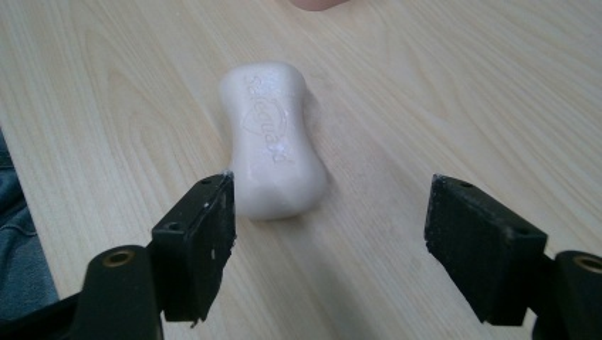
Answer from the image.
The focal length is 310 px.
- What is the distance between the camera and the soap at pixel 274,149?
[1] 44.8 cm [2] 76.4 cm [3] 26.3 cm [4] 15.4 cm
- 4
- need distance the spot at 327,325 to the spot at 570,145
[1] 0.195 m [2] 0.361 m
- 1
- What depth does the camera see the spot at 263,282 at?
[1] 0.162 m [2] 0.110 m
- 1
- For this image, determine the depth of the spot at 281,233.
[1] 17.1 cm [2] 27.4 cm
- 1
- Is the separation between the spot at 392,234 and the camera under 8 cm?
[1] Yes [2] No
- 2
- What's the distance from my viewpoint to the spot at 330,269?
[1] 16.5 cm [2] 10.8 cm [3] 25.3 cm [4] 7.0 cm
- 1
